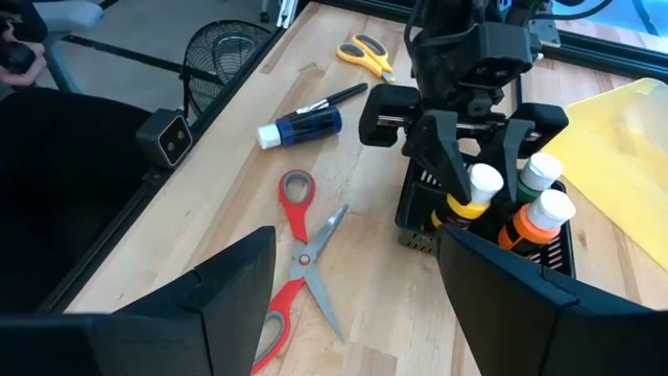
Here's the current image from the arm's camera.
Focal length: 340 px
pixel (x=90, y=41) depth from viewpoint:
190.5 centimetres.
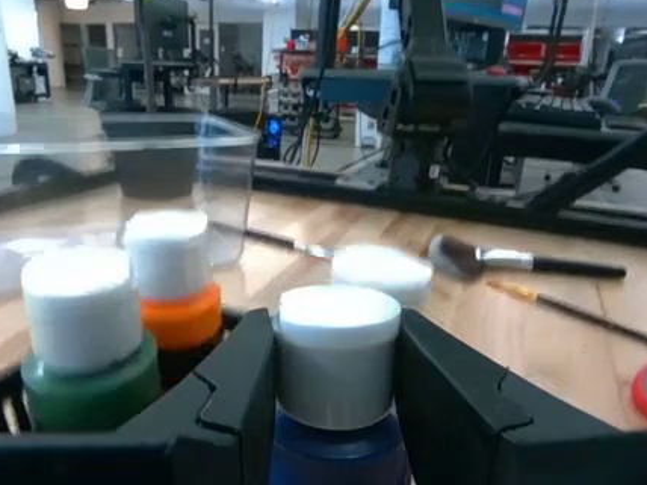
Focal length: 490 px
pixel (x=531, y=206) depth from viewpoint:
52.1 centimetres.
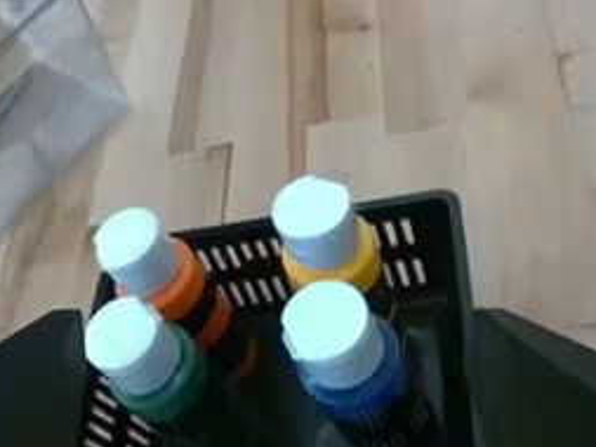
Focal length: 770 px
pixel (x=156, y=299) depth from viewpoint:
28.0 centimetres.
